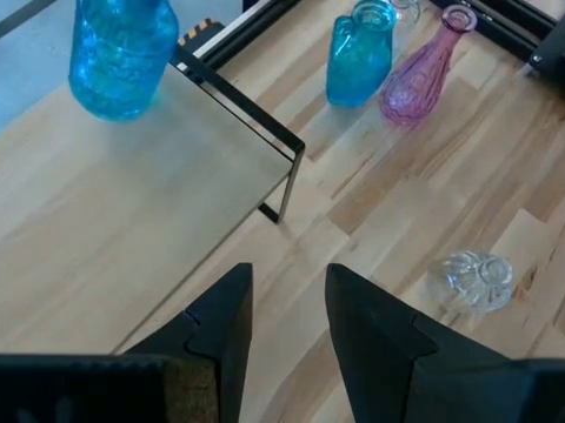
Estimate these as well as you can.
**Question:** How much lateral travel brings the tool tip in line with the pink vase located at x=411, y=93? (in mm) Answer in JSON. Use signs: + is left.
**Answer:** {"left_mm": -170}

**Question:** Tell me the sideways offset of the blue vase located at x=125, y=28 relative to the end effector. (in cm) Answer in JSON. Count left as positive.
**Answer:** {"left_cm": 9.7}

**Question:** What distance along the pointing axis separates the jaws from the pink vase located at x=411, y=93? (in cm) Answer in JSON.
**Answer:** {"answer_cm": 38.4}

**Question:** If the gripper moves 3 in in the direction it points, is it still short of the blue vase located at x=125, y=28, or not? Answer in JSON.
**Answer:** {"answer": true}

